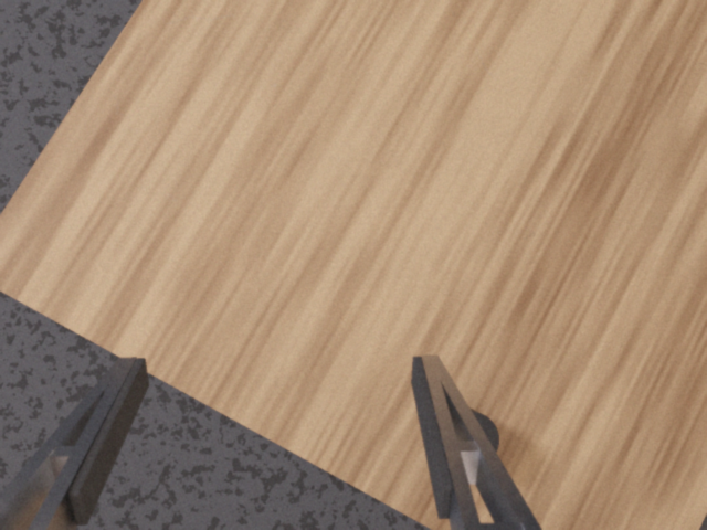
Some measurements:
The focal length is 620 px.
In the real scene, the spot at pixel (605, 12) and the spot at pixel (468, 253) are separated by 10.3 cm, point to point.
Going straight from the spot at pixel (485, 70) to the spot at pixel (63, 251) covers 15.3 cm.
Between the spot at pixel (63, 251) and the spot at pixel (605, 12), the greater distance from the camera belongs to the spot at pixel (605, 12).
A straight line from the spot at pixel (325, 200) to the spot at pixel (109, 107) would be 7.5 cm long.
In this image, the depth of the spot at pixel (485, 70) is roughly 21.5 cm.
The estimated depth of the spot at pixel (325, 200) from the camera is 20.5 cm.
